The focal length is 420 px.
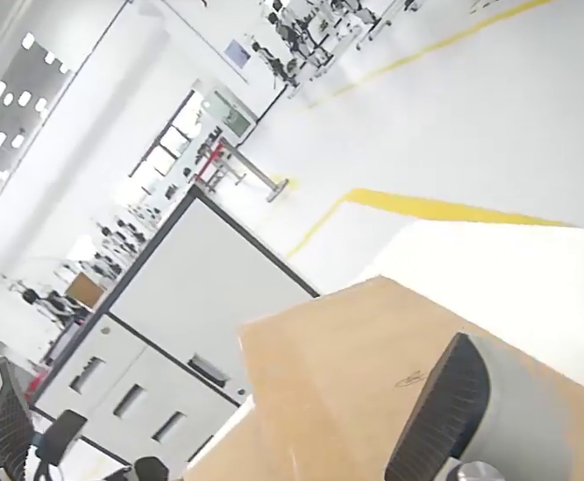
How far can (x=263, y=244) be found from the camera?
99.1 cm

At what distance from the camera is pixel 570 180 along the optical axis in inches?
60.48

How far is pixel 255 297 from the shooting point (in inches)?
39.63

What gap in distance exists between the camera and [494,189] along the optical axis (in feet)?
5.939

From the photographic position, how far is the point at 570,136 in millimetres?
1703

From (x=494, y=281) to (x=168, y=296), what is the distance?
67.4 cm

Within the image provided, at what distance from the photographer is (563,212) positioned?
1.461 metres

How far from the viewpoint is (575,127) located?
171.6 centimetres

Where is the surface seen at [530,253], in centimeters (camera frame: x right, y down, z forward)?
(24.8, 2.0, 48.9)

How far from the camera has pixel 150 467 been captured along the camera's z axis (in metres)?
0.472

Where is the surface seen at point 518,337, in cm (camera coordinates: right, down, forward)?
(20.8, 9.5, 42.0)

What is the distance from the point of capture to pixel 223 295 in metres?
0.982

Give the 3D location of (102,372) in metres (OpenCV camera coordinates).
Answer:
(-0.459, 0.330, 0.945)
